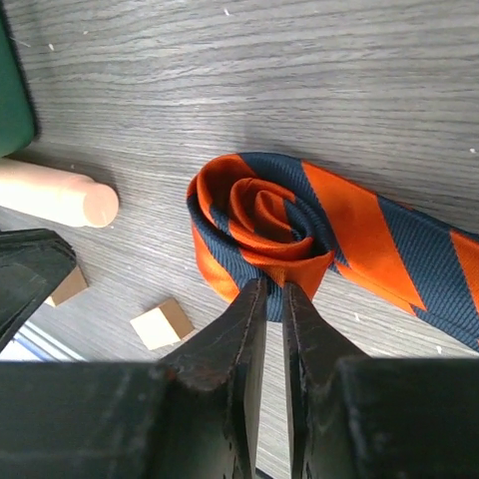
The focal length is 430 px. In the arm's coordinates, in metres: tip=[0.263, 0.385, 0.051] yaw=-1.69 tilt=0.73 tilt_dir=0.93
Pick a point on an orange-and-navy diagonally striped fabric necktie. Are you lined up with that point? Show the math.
Orange-and-navy diagonally striped fabric necktie: at (288, 224)
Going straight down, the gripper lands at: (329, 245)
Offset right in the image ~ -0.008 m
Offset up in the image ~ 0.015 m
Image right, in the arm's axes = (cos(yaw), sin(yaw)) = (cos(-1.69), sin(-1.69)) = (-0.119, -0.993)
Image up, in the arm's axes = (-sin(yaw), cos(yaw)) = (0.993, -0.119)
Move = offset right * image right + offset up * image up = -0.008 * (-0.119, -0.993) + 0.015 * (0.993, -0.119) = (0.016, 0.006) m
Target = tip + move = (0.263, 0.385) + (0.016, 0.006) = (0.279, 0.391) m
Distance to move = sqrt(0.016**2 + 0.006**2) = 0.017 m
Lined up (within 0.02 m)? 0.017 < 0.02, so yes
